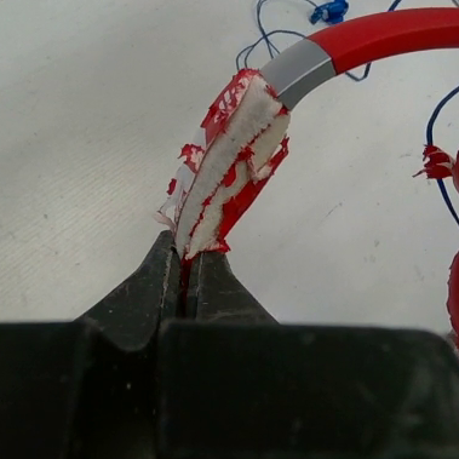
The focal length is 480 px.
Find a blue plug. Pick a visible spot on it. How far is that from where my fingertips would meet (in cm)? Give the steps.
Where the fingertips would meet: pixel (193, 244), depth ≈ 14.9 cm
Blue plug: pixel (328, 12), depth ≈ 47.3 cm
Ahead = object depth - fingertip depth = 47.3 - 14.9 = 32.4 cm
Right of the fingertips ≈ 12.4 cm
Down from the fingertips ≈ -19.5 cm
Straight-line distance = √(ahead² + right² + down²) = √(32.4² + 12.4² + (-19.5)²) = 39.8 cm
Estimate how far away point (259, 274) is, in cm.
37.0
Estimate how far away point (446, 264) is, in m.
0.452
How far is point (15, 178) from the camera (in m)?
0.318
